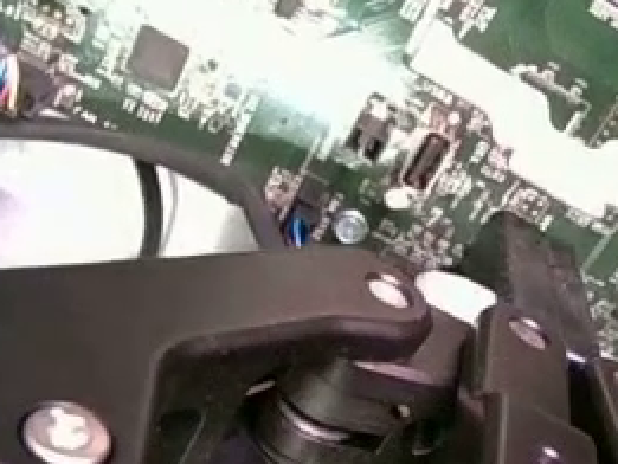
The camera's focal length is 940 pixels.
1. If I drew a straight line from point (237, 410) to point (230, 256), how long would it be? In cm, please.
2
2. Who is nearer to the camera, point (588, 278) or point (278, 358)?
point (278, 358)
3. distance camera point (318, 252)
In cm, please.
12
4. Which is further off, point (230, 256) or point (609, 327)?
point (609, 327)
5. Measure how much further back point (237, 410) is relative to point (24, 308). In cm, please.
3
6. What is the Euclidean distance between point (318, 252) and point (24, 308)? In cm, please.
4
